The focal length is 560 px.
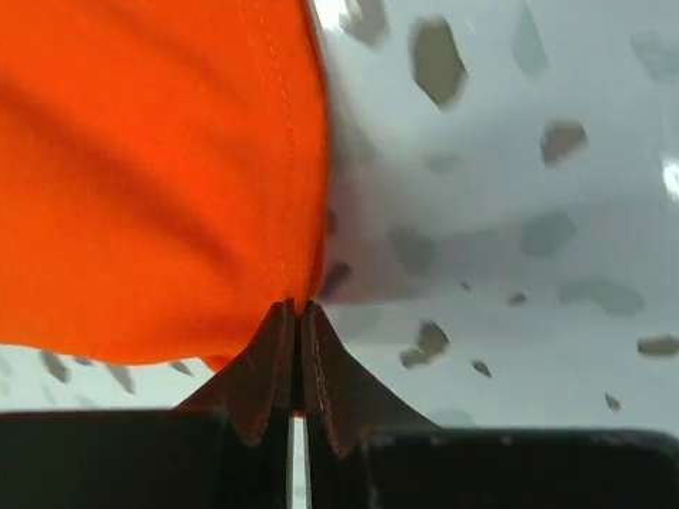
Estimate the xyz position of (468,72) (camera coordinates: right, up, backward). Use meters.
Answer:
(0.030, 0.043, -0.133)

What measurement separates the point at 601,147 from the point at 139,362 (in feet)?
0.53

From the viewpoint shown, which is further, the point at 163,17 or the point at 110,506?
the point at 163,17

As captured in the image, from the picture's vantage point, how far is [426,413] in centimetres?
18.1

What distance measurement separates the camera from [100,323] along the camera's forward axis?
197mm

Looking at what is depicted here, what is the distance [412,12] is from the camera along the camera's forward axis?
13.2 cm

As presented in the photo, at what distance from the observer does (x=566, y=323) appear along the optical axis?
0.15 meters

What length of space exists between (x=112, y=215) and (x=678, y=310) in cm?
16.0

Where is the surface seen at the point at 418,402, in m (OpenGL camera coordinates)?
(0.025, -0.047, -0.180)

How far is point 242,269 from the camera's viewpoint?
16.7 cm

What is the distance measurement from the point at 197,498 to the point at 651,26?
12.6cm

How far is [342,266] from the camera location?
0.17 m

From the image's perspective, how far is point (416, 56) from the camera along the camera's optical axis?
0.14 meters

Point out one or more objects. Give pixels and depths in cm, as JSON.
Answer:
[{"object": "stitched hem", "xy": [280, 112], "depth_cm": 14.5}]

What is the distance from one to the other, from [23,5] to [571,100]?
0.15 metres

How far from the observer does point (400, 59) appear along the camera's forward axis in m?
0.14

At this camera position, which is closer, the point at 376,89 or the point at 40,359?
the point at 376,89

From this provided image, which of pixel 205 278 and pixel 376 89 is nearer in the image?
pixel 376 89
